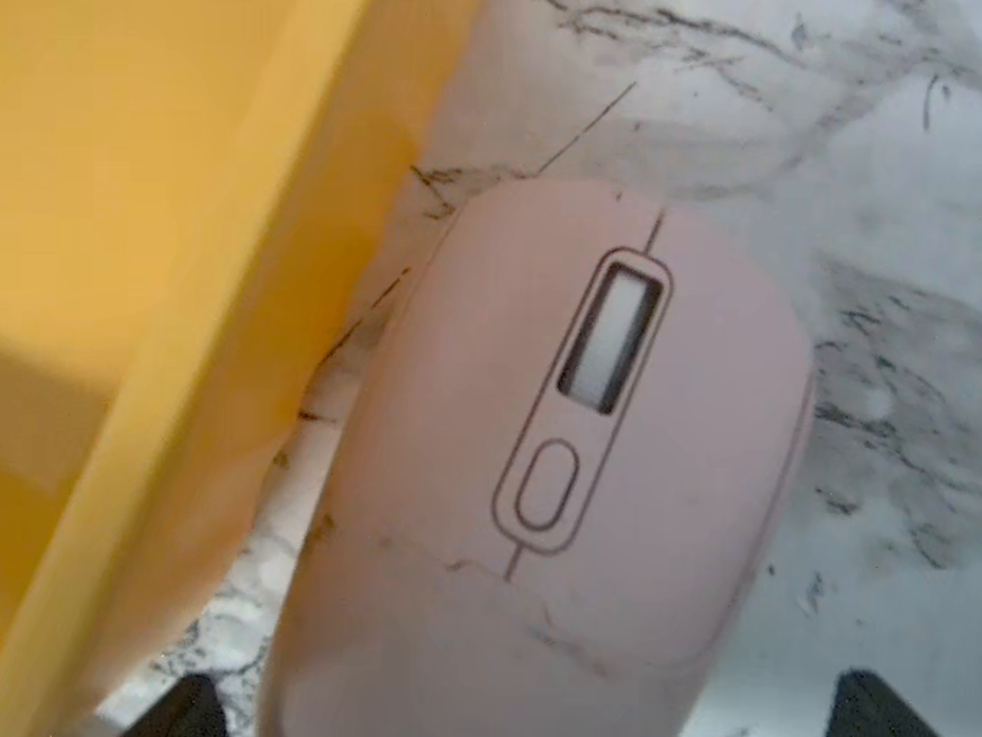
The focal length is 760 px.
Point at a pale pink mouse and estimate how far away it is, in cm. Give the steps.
Pixel: (533, 554)
Endpoints: (322, 498), (719, 656)
Span in the image = √((719 − 322)² + (656 − 498)²) = 427 px
True span ≈ 5.3 cm
Distance = focal length × true span ÷ span in the image = 760 × 5.3 ÷ 427 = 9.4 cm
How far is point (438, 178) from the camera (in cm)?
13.0
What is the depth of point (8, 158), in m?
0.136
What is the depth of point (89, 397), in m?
0.131
